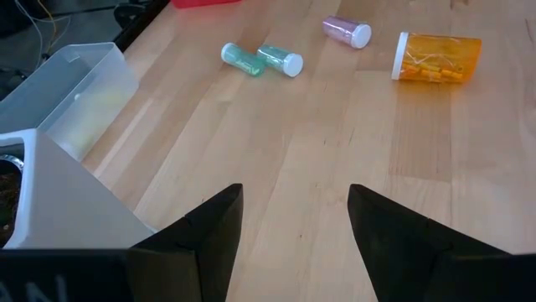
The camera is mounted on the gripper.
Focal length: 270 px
Which way should you move, and how far in each direction, so you point directly at the small orange bottle @ [434, 58]?
1) right 14.6 centimetres and down 5.4 centimetres
2) left 14.6 centimetres and down 5.4 centimetres
3) right 14.6 centimetres and up 5.4 centimetres
4) left 14.6 centimetres and up 5.4 centimetres
3

Left of the end effector or right of it, where's the pink bottle @ [348, 32]?
1) right
2) left
1

Where is the pink bottle @ [348, 32] vertically relative to where my hand is pointing, in the wrist camera image?
1) up 8.3 centimetres
2) down 8.3 centimetres
1

